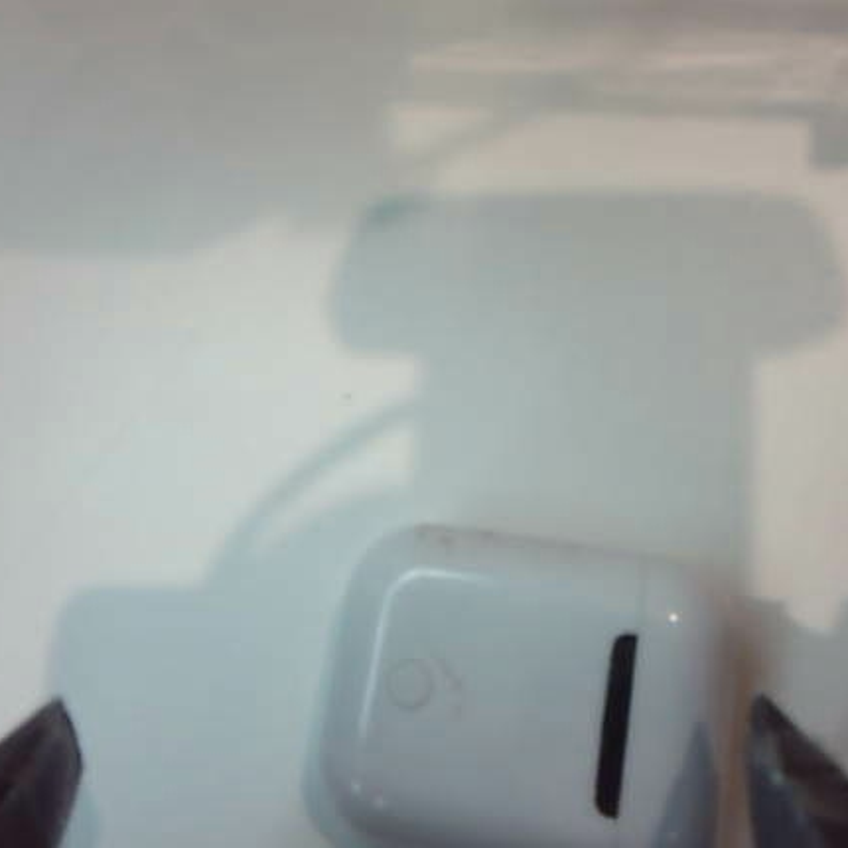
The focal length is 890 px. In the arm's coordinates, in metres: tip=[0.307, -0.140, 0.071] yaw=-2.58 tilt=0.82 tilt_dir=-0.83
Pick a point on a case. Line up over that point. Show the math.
Case: pixel (515, 691)
Going straight down, the gripper lands at: (446, 722)
Error right in the image ~ 0.008 m
Error up in the image ~ 0.004 m
Image right, in the arm's axes = (cos(yaw), sin(yaw)) = (cos(-2.58), sin(-2.58)) = (-0.846, -0.533)
Image up, in the arm's axes = (-sin(yaw), cos(yaw)) = (0.533, -0.846)
Move = error right * image right + error up * image up = 0.008 * (-0.846, -0.533) + 0.004 * (0.533, -0.846) = (-0.005, -0.008) m
Goal = tip + move = (0.307, -0.140) + (-0.005, -0.008) = (0.302, -0.148) m
Length of the move = sqrt((-0.005)**2 + (-0.008)**2) = 0.009 m
Lined up to begin with (within 0.02 m)? 0.009 < 0.02, so yes
